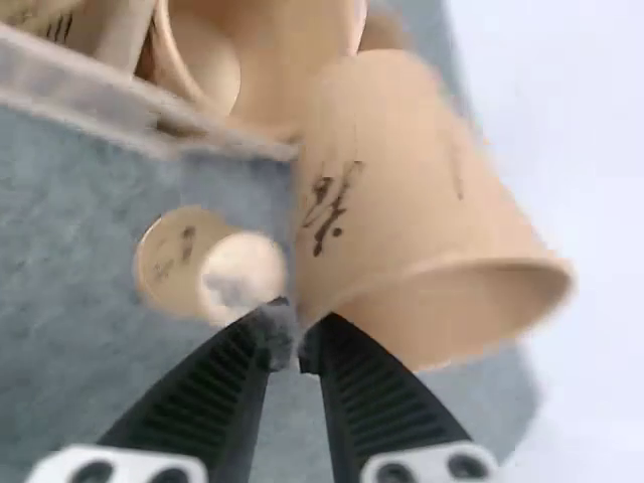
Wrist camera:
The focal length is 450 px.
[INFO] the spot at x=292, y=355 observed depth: 4.7 in.
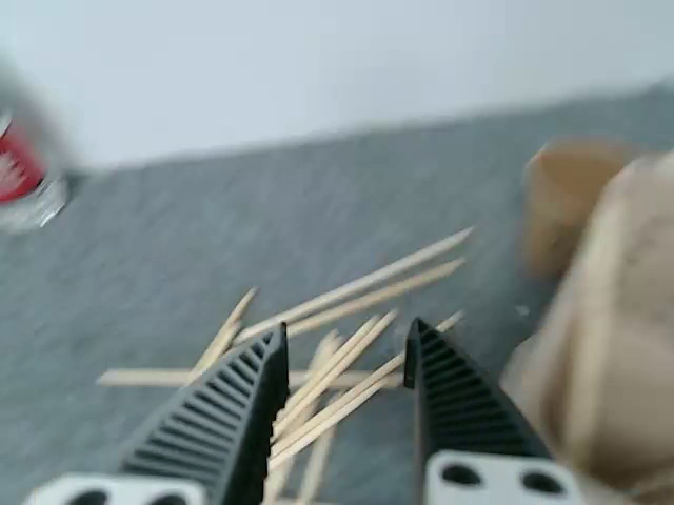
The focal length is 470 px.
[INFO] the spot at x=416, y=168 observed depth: 19.9 in.
